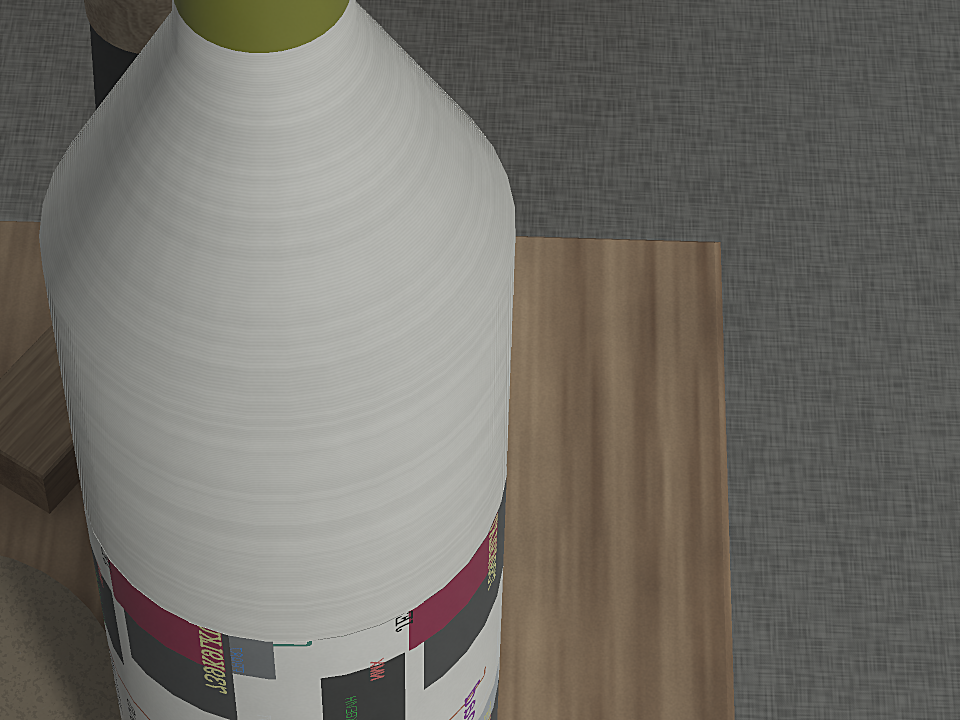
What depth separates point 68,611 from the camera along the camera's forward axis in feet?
2.45

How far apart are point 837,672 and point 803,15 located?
568 millimetres

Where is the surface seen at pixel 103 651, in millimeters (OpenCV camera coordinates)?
(-97, 75, 741)

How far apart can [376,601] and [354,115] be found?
0.12 m

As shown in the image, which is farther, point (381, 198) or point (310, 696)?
point (310, 696)

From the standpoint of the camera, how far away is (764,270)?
202.3 centimetres

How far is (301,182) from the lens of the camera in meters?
0.49

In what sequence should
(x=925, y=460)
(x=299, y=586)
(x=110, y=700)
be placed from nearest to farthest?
(x=299, y=586)
(x=110, y=700)
(x=925, y=460)

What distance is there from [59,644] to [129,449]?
0.22 meters

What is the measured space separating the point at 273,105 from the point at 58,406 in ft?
1.00

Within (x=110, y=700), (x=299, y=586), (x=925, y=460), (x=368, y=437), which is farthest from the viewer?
(x=925, y=460)

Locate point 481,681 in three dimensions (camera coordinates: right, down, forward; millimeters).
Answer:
(0, 70, 631)

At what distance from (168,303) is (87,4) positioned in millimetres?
104

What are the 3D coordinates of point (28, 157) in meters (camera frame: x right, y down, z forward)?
(-0.325, -0.146, 2.075)

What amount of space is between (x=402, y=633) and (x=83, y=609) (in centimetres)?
19.0

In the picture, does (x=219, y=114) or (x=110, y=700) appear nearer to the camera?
(x=219, y=114)

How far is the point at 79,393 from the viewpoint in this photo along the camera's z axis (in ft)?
1.76

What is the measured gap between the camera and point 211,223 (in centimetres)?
49.2

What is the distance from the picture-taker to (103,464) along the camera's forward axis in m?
0.55

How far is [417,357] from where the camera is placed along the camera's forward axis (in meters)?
0.51

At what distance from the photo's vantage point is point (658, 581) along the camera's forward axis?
0.76 metres

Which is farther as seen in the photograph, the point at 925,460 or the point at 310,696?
the point at 925,460

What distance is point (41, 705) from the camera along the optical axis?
731 millimetres
